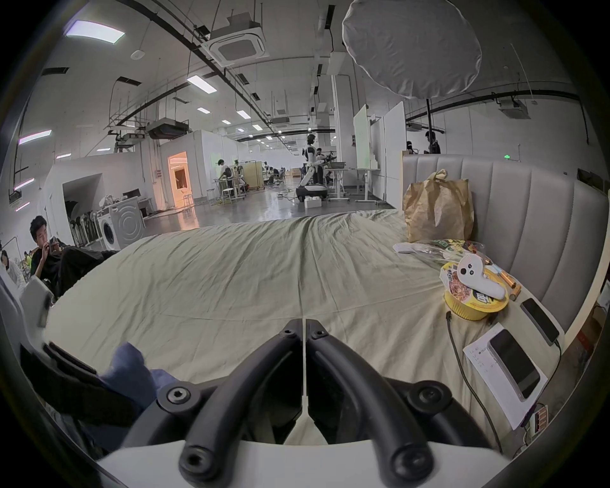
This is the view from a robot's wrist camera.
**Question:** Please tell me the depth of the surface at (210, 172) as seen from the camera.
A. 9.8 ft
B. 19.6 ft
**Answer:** B. 19.6 ft

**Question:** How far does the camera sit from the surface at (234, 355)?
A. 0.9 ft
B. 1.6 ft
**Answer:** A. 0.9 ft

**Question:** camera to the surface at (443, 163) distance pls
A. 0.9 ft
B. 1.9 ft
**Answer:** B. 1.9 ft

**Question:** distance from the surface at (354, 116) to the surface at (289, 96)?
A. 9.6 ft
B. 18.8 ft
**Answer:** A. 9.6 ft

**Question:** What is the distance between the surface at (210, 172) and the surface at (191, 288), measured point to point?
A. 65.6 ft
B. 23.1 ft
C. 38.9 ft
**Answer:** B. 23.1 ft

